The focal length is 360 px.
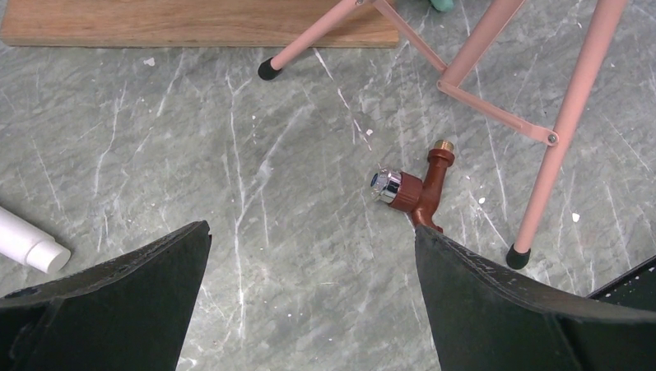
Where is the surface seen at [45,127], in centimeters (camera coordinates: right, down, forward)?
(-29.7, -6.1, 36.8)

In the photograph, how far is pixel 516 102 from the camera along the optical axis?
0.424 meters

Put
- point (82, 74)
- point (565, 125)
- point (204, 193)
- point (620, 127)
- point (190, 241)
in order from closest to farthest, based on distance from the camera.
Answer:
point (190, 241) < point (565, 125) < point (204, 193) < point (82, 74) < point (620, 127)

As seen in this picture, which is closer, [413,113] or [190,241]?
[190,241]

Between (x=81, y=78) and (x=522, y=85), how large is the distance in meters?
0.510

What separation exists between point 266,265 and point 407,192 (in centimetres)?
15.4

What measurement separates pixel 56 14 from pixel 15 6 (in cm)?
4.5

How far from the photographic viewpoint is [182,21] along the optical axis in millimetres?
403

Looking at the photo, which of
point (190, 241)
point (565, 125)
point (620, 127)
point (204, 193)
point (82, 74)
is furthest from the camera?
point (620, 127)

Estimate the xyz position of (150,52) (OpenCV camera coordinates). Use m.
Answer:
(-0.203, -0.152, 0.403)

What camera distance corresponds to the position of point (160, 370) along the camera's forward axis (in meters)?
0.106

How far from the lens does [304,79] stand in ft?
1.343

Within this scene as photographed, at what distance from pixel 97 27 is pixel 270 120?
22.0cm

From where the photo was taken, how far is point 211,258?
13.54 inches

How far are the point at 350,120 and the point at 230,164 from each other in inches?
5.48

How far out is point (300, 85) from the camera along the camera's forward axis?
16.01 inches

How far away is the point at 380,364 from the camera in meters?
0.330

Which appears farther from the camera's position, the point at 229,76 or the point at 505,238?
the point at 229,76

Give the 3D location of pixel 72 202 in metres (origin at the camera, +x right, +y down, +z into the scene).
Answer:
(-0.254, 0.017, 0.348)

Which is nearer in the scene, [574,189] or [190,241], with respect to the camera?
[190,241]

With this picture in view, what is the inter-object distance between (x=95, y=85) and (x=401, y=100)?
0.341 m

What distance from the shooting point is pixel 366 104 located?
407 millimetres

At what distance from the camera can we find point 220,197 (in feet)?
1.188
